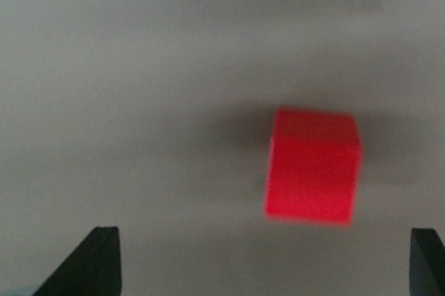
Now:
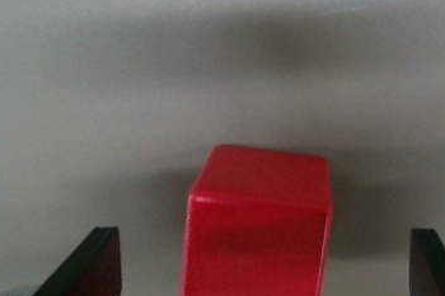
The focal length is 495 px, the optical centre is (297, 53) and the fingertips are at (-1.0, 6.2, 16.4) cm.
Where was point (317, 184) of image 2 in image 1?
[349, 130]
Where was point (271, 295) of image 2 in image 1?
[322, 200]
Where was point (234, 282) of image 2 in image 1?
[299, 191]
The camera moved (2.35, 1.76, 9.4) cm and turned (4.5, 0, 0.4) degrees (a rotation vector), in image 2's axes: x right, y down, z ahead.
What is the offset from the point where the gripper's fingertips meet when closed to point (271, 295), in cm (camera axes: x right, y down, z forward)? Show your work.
Same point in image 1: (322, 200)
Lens distortion: small
With the camera's turn undone = (322, 200) rotated by (-4.5, 0, -0.4) degrees = (324, 243)
Disparity in x = 324 - 271 = 53 px
Pixels from centre = 324 - 297 = 27 px
Depth = (focal length * move right - pixels from centre * move ahead) / disparity = (495 * 2.35 - 27 * 9.4) / 53 = (1163.25 - 253.8) / 53 = 909.45 / 53 = 17.2 cm
Right of the camera = (x - centre x) * depth / focal length = (271 - 297) * 17.2 / 495 = -0.9 cm
Down from the camera = (y - centre y) * depth / focal length = (295 - 53) * 17.2 / 495 = 8.4 cm
From the fingertips = (right, down, depth) - fingertips = (-0.9, 8.4, 17.2) - (-1.0, 6.2, 16.4) = (0.1, 2.2, 0.8) cm
Would closing now pinch that exact spot? no
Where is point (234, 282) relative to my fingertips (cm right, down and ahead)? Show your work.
Same point in image 1: (299, 191)
Lens distortion: small
With the camera's turn undone = (299, 191) rotated by (-4.5, 0, -0.4) degrees = (300, 234)
Disparity in x = 300 - 234 = 66 px
Pixels from centre = 300 - 297 = 3 px
Depth = (focal length * move right - pixels from centre * move ahead) / disparity = (495 * 2.35 - 3 * 9.4) / 66 = (1163.25 - 28.2) / 66 = 1135.05 / 66 = 17.2 cm
Right of the camera = (x - centre x) * depth / focal length = (234 - 297) * 17.2 / 495 = -2.2 cm
Down from the camera = (y - centre y) * depth / focal length = (282 - 53) * 17.2 / 495 = 8.0 cm
From the fingertips = (right, down, depth) - fingertips = (-2.2, 8.0, 17.2) - (-1.0, 6.2, 16.4) = (-1.2, 1.8, 0.8) cm
Would closing now pinch that exact spot? maybe
